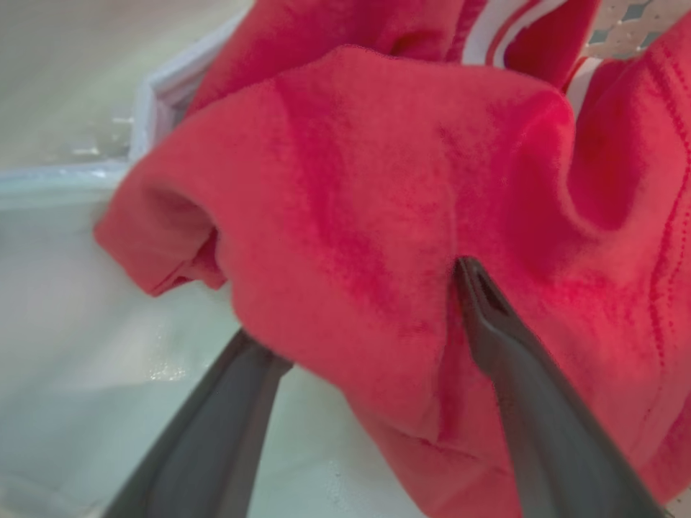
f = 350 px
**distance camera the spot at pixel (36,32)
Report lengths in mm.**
About 179 millimetres from the camera.

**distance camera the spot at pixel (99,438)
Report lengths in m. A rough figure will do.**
Looks like 0.12 metres.

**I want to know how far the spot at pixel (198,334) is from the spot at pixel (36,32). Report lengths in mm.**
The distance is about 183 millimetres.

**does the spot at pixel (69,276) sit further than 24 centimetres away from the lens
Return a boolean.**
False

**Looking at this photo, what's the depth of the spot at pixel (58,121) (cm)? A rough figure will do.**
Somewhere near 18 centimetres.

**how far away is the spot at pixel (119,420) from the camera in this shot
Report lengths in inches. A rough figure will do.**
Estimated at 5 inches.

